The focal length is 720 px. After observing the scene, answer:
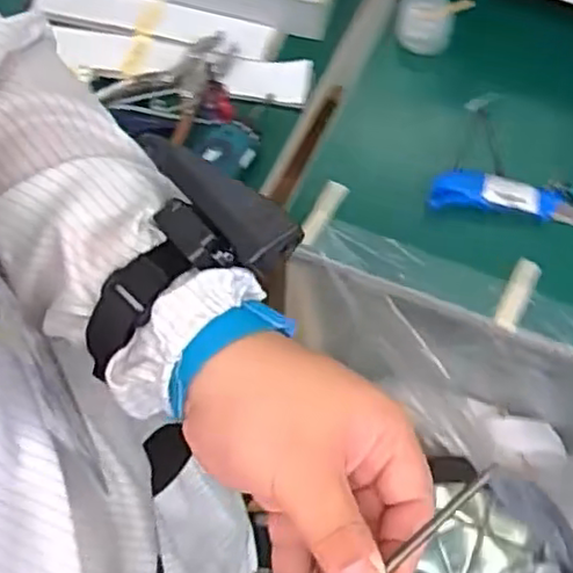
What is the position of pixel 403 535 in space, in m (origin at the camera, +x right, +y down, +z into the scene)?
(0.051, 0.106, 0.308)

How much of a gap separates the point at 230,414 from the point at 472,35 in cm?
62.2

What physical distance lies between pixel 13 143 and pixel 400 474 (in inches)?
9.07

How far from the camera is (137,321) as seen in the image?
0.329 metres

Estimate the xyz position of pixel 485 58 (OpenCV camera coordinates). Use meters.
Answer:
(0.222, -0.253, 0.774)

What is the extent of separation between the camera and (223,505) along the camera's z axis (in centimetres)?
62.2

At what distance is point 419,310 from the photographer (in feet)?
2.315

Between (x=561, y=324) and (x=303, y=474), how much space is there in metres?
0.416

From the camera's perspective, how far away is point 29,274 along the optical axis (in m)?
0.353

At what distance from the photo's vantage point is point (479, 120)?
2.416ft

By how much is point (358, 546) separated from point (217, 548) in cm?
30.8

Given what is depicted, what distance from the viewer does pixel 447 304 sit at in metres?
0.657

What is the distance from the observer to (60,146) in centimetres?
35.9

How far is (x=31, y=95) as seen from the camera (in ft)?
1.141

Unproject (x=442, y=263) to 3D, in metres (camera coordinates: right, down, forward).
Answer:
(0.150, -0.022, 0.672)

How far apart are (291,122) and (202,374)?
47.5 cm

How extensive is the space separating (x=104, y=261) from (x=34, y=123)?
75 millimetres

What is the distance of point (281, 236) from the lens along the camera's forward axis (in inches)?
13.01
